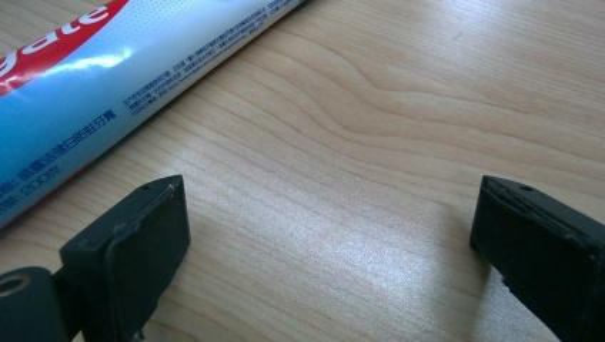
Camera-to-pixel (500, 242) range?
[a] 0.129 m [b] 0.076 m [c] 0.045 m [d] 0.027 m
b
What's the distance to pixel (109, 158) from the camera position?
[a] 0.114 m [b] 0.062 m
a
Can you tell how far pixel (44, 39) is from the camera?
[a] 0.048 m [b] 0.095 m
b
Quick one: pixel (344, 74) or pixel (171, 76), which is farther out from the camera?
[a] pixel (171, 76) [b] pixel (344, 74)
b
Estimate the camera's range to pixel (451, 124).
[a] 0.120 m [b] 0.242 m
a
